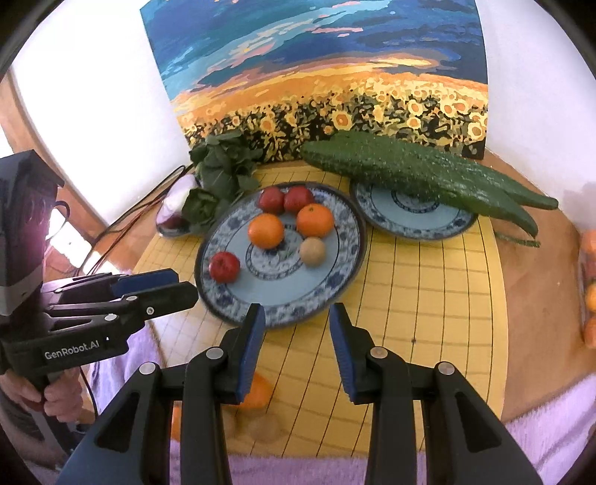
> how wide would u say the red apple is
Answer in m.
approximately 0.030 m
> Which has the larger depth value, the orange or the blue patterned plate located at 335,276?
the blue patterned plate
> Please give distance of the smaller plate located at 414,216 from the red apple located at 224,266. Answer in m.
approximately 0.189 m
> Please give distance of the blue patterned plate located at 335,276 from the orange located at 257,392. Answer in m.
approximately 0.110 m
